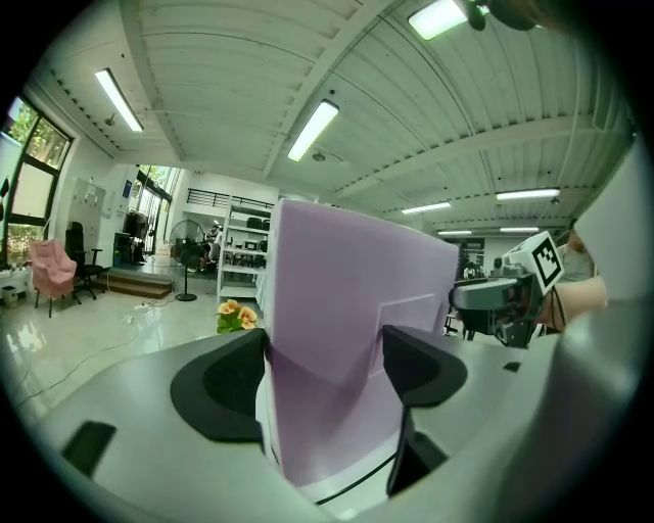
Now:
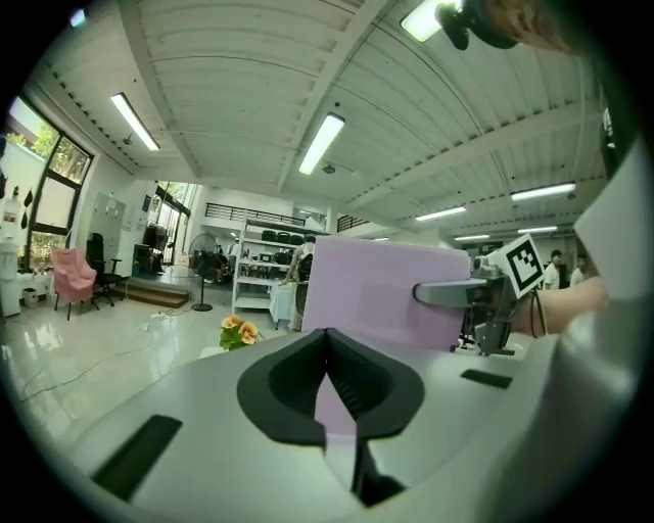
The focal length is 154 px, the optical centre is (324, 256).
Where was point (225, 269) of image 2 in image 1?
[208, 257]
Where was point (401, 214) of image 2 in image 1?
[386, 206]
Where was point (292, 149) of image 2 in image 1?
[282, 134]
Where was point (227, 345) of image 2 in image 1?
[225, 332]
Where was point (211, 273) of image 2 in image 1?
[194, 261]
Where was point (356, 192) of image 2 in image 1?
[344, 182]
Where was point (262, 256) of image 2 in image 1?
[247, 244]
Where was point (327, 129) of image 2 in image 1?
[320, 116]
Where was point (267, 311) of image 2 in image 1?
[253, 299]
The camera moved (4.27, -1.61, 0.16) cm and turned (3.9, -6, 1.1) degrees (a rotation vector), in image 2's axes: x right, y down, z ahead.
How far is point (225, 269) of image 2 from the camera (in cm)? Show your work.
Match in image 1: (208, 257)
Lens distortion: too large to triangulate
Estimated depth ≈ 389.5 cm
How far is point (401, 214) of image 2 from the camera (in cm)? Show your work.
Match in image 1: (386, 206)
Lens distortion: small
Without the rotation = (386, 206) rotated by (-3.9, 6, -1.1) degrees = (403, 214)
Shift in x = 403 - 401 = 2 px, too small to triangulate
Estimated depth ≈ 434.2 cm
